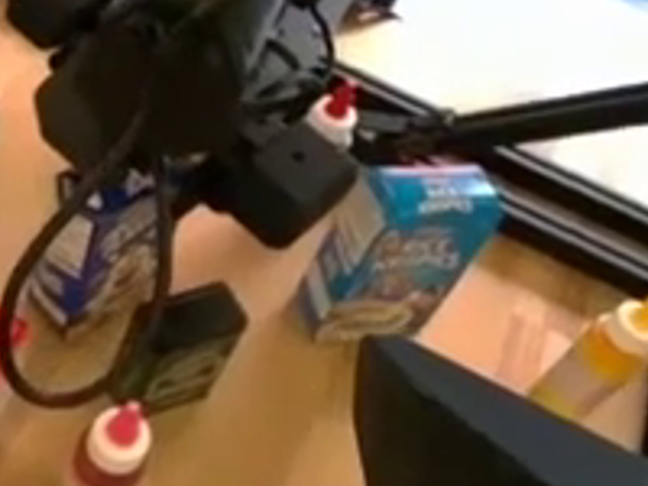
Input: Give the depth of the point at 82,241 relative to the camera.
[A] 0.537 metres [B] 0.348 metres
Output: A
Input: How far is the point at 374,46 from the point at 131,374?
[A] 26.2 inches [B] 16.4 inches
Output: B
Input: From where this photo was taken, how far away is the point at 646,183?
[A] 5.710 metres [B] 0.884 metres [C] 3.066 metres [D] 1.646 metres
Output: B
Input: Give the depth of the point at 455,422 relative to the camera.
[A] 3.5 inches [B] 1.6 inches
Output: A
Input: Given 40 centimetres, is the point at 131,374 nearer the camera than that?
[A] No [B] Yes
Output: A
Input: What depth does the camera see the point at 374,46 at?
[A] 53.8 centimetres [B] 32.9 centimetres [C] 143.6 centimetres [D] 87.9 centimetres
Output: D
